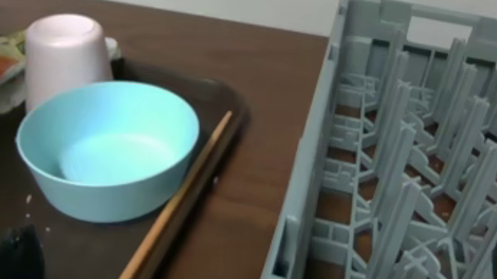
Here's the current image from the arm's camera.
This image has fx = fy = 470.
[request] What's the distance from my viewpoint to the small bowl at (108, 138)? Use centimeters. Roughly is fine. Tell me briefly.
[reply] Seen from the camera, the small bowl at (108, 138) lies at a depth of 37 centimetres.
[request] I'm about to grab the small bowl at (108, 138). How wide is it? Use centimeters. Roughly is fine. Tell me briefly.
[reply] The real-world width of the small bowl at (108, 138) is close to 11 centimetres.
